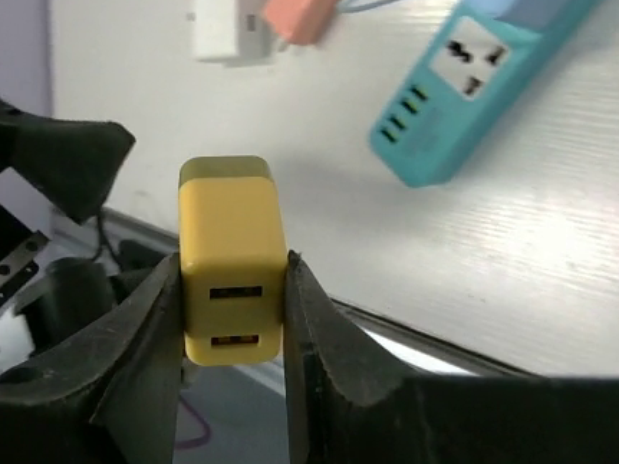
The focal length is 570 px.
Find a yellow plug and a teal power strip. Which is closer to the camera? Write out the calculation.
Yellow plug: at (233, 240), depth ≈ 13.7 cm
Teal power strip: at (437, 118), depth ≈ 31.4 cm
Compare the depths: 13.7 < 31.4
Answer: yellow plug
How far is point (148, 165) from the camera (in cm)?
59.6
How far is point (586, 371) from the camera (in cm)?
30.1
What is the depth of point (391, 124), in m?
0.34
